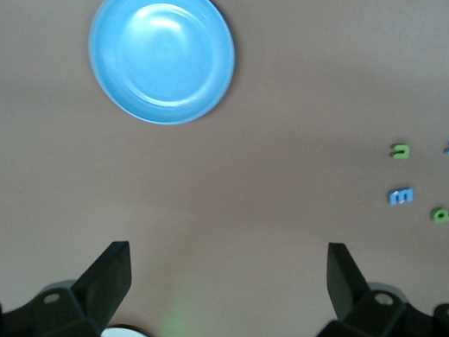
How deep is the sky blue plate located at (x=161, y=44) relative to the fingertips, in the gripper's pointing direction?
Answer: 333 millimeters
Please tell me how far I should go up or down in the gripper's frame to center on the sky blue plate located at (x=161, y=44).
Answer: Up 164 millimeters
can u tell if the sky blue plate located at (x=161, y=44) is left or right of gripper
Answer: Left
